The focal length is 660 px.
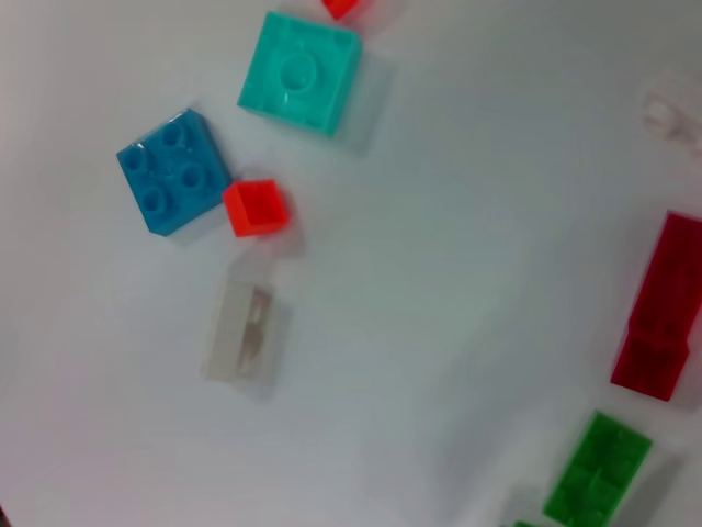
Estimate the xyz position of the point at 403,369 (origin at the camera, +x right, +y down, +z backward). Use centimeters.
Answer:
(1.4, 3.1, -20.5)

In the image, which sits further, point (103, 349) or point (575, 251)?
point (103, 349)

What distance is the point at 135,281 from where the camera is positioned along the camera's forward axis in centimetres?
23.3

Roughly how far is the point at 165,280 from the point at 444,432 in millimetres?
107

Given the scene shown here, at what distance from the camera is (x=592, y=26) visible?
19.7 cm

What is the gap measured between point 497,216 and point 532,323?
3.3cm

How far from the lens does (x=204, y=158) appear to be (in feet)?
0.724

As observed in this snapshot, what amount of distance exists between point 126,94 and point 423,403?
5.90 inches

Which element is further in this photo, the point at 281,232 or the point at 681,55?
the point at 281,232

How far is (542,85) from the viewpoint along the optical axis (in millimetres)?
200

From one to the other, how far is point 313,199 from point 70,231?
9.2 cm

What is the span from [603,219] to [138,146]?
0.151 meters

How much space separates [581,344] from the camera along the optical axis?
0.191m

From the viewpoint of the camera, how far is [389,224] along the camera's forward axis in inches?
8.25

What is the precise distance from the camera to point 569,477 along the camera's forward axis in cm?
18.0

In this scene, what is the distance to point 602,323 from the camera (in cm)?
19.0

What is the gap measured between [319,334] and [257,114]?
3.01 inches

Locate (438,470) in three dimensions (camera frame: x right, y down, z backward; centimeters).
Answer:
(2.4, 6.1, -20.0)

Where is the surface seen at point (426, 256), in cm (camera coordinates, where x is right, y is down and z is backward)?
(2.1, -0.4, -20.6)

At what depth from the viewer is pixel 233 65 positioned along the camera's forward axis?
22.8cm
